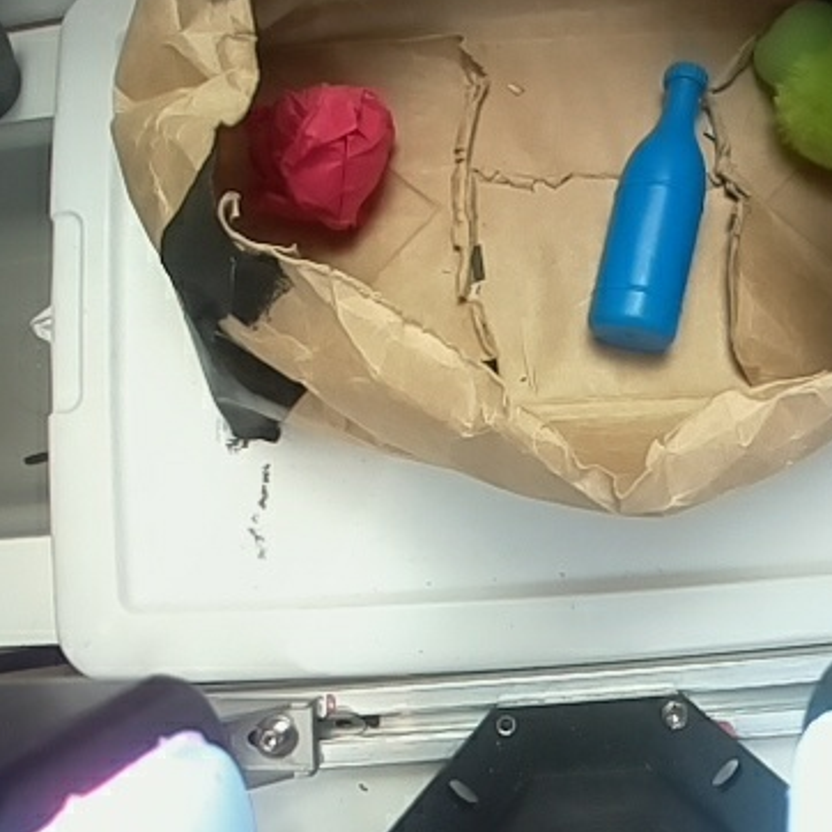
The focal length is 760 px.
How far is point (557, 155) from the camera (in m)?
0.300
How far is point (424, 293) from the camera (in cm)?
29.4
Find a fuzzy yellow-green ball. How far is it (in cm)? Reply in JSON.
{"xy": [828, 86], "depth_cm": 26.2}
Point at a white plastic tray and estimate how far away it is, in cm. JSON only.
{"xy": [557, 584], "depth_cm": 28.8}
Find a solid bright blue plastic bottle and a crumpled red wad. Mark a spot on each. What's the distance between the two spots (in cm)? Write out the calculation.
Solid bright blue plastic bottle: at (653, 237), depth: about 27.1 cm
Crumpled red wad: at (316, 155), depth: about 25.8 cm
Gap in the image plane: about 12.1 cm
Depth gap = 27.1 - 25.8 = 1.3 cm
Straight-line distance = sqrt(gap in the image plane^2 + depth gap^2) = sqrt(12.1^2 + 1.3^2) = 12.2 cm
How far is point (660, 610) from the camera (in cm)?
28.6
